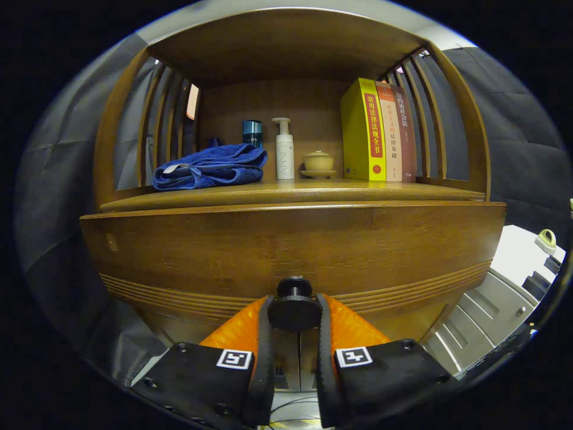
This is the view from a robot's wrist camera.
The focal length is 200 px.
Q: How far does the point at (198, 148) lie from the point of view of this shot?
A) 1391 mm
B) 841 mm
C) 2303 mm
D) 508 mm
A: D
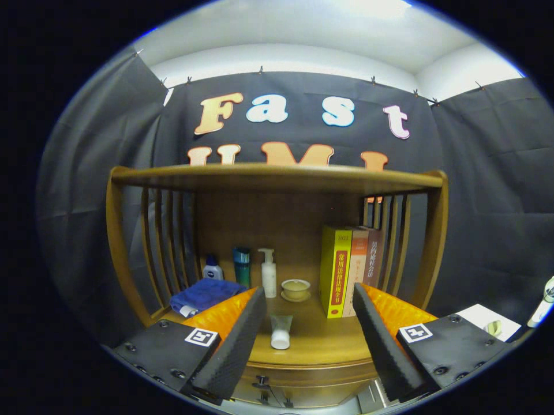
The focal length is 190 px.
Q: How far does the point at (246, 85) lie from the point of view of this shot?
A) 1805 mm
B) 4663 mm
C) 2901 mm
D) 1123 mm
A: D
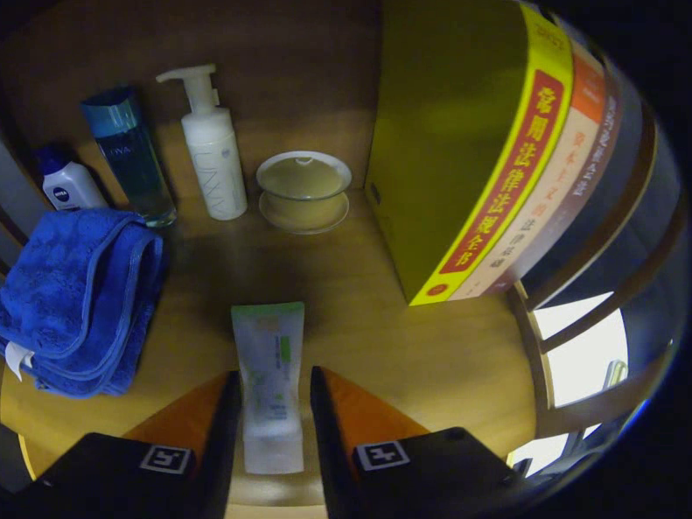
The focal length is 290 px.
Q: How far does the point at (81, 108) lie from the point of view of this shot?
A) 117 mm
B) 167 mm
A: A
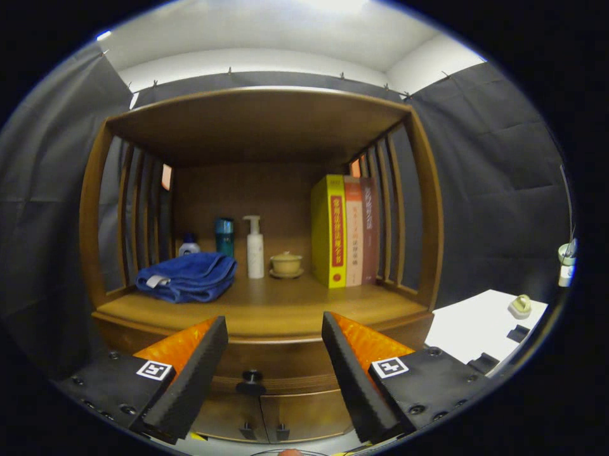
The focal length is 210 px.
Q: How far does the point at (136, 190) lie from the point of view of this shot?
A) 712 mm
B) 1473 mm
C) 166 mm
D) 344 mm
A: D
